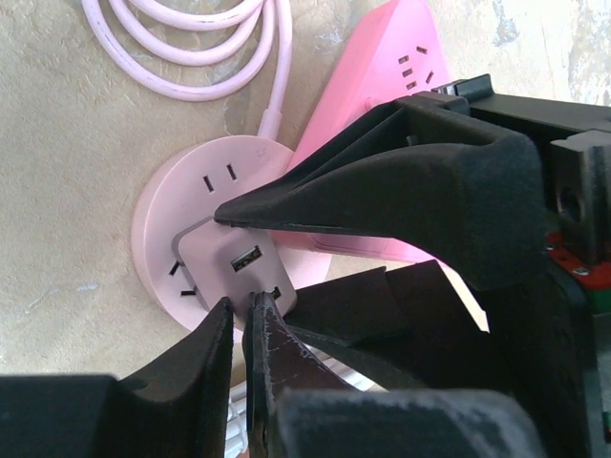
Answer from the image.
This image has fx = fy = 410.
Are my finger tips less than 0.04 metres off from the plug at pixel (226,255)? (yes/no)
yes
